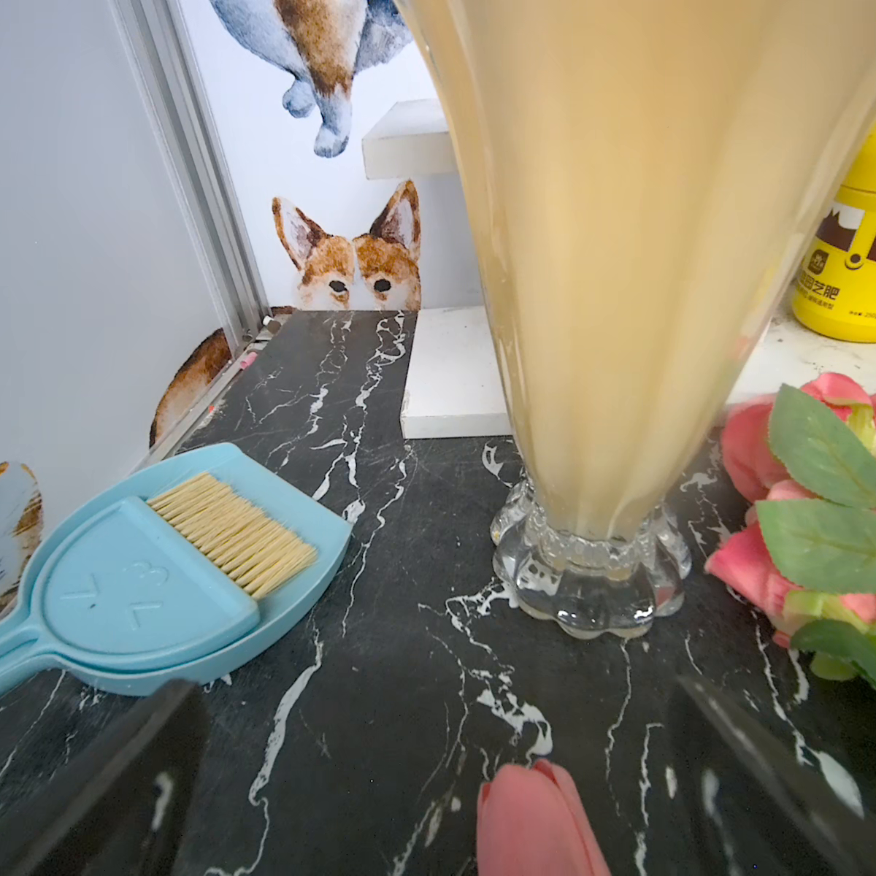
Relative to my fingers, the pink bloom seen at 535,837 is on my right.
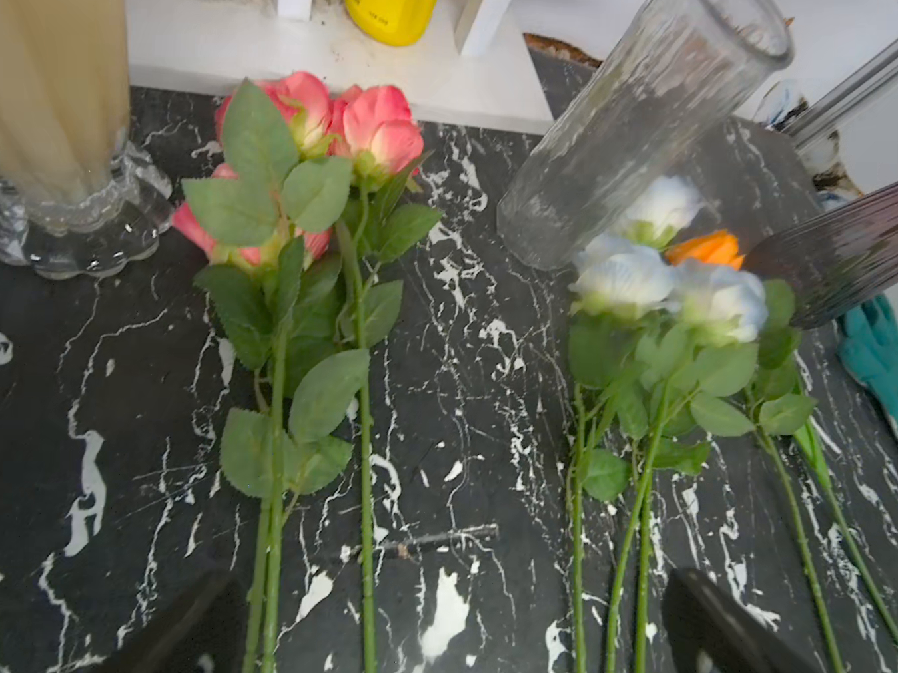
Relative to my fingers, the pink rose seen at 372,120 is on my left.
